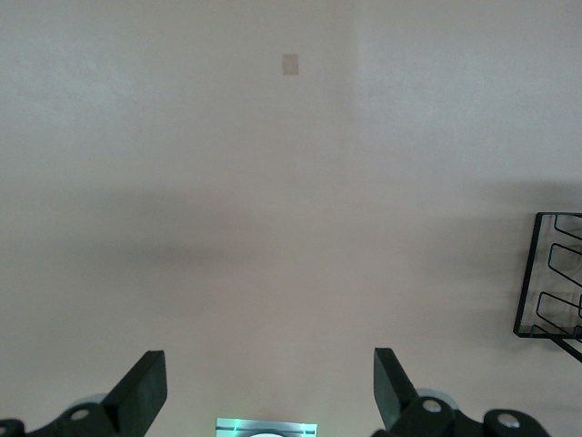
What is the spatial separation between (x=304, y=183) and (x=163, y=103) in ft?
0.820

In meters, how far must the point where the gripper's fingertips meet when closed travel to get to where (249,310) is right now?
0.468

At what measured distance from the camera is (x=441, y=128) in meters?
0.548

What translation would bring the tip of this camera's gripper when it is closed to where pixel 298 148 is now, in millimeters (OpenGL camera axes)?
(18, 178, -391)

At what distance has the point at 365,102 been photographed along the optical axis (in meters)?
0.539

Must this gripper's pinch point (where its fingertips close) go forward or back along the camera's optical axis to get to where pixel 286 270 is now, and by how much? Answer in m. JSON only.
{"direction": "forward", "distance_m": 0.437}

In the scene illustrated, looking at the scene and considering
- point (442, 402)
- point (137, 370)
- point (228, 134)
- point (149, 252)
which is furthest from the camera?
point (149, 252)

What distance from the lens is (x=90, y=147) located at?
1.820 ft

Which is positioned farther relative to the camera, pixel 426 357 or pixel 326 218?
pixel 426 357

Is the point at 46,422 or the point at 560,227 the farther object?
the point at 46,422

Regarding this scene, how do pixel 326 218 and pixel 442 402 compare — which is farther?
pixel 326 218

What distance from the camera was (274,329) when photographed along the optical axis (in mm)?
625

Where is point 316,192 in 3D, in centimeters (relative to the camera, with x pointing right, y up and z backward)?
(3.7, 4.8, -57.1)

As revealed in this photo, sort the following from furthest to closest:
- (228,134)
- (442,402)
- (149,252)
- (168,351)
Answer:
(168,351)
(149,252)
(228,134)
(442,402)

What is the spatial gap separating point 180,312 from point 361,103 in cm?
46.3

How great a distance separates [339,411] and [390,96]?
1.857 feet

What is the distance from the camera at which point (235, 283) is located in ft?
1.989

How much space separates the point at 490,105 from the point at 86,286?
728 millimetres

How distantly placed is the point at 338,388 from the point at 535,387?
1.203ft

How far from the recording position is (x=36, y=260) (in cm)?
59.7

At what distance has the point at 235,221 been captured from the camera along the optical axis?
1.909ft

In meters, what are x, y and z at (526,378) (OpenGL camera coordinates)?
(0.432, -0.289, -0.647)

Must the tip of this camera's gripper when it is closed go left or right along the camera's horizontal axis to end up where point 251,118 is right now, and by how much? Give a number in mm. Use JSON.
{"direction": "left", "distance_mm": 55}

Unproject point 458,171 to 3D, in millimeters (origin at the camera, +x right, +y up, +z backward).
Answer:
(265, 82, -563)

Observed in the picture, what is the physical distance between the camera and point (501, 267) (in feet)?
1.967

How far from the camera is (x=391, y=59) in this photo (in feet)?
1.722

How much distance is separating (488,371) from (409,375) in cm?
14.6
